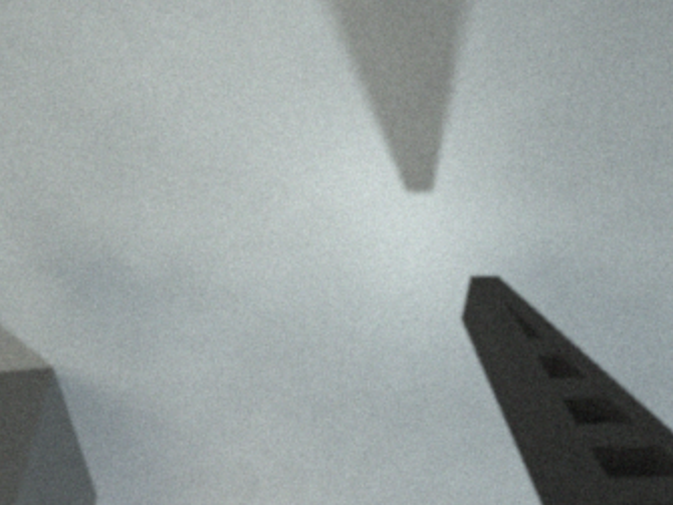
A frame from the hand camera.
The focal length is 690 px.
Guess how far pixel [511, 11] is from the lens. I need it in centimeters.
The depth is 11.5 centimeters.
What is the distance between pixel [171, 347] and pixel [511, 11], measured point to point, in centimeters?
The distance is about 9.3 centimeters.
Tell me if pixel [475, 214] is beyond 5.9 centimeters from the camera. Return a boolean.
true
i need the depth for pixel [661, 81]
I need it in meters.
Pixel [661, 81] sits about 0.127 meters away.
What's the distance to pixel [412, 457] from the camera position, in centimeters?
It's about 17.8 centimeters away.
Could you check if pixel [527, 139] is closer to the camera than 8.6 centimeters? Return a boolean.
false
